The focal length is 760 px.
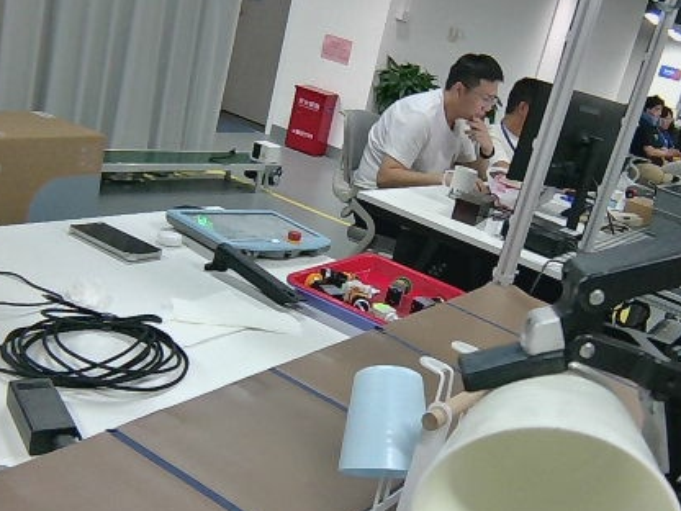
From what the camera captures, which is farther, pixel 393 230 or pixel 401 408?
pixel 393 230

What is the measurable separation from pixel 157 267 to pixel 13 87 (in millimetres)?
2823

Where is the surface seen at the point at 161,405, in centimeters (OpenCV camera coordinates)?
(-21.8, 18.3, 94.2)

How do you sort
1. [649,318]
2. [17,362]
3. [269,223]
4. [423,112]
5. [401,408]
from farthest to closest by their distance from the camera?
[423,112]
[269,223]
[17,362]
[401,408]
[649,318]

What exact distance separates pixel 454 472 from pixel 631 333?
94mm

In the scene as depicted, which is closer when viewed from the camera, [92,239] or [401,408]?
[401,408]

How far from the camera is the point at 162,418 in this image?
2.541 ft

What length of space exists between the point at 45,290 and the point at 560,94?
0.91 m

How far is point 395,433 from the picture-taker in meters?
0.59

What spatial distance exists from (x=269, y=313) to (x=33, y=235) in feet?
1.45

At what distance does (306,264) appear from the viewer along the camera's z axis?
4.952ft

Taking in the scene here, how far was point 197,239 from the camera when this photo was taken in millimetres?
1512

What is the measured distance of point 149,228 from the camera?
1.53 meters

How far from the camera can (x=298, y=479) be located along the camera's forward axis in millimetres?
729

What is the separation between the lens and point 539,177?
137.4 centimetres

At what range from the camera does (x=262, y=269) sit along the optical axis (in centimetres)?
137.1

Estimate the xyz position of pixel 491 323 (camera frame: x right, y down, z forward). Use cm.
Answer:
(25.7, 11.5, 127.1)

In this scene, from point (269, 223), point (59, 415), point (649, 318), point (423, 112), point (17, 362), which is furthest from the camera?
point (423, 112)

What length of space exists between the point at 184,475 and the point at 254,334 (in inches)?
19.76

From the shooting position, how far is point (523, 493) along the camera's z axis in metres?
0.26

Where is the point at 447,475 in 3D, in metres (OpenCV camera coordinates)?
(0.038, 0.077, 0.263)

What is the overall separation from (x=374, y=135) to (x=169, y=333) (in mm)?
1956

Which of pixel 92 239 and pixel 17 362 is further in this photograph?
pixel 92 239
